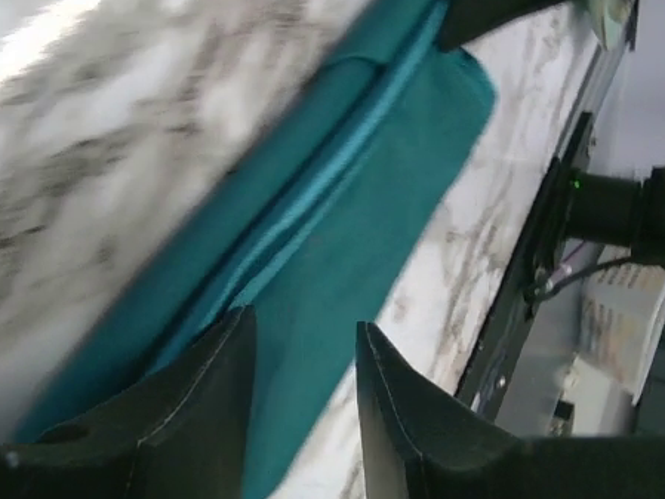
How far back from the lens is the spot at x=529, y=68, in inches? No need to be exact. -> ~15 inches
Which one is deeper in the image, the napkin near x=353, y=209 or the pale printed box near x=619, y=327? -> the pale printed box
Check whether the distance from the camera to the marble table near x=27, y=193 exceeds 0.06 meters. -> yep
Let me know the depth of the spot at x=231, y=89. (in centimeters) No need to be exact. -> ~14 centimeters
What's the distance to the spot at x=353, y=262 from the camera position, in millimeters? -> ~197 millimeters
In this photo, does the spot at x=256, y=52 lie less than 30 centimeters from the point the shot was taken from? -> yep
